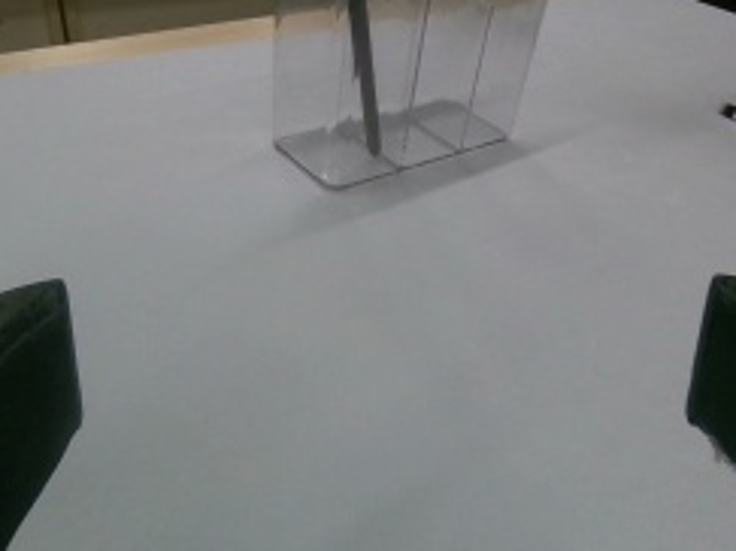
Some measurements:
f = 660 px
1. Quick one: depth of the surface at [486, 71]? Tell me briefly.
The depth of the surface at [486, 71] is 32.9 cm.
2. Is the surface at [655, 334] more in the foreground than the surface at [449, 52]? Reply YES or NO.
YES
3. Camera-to-surface at [328, 270] range? Use a full sentence.
From the lens, the surface at [328, 270] is about 26.8 cm away.
4. Which is at less depth: the surface at [477, 292] or the surface at [546, 80]? Use a full sentence.
The surface at [477, 292] and the surface at [546, 80] differ in depth, and the closer of them is the surface at [477, 292].
5. Report the point-to-point distance between the surface at [655, 334] and the surface at [486, 71]. Use a full sentence.
The surface at [655, 334] and the surface at [486, 71] sit about 15.1 cm from each other.
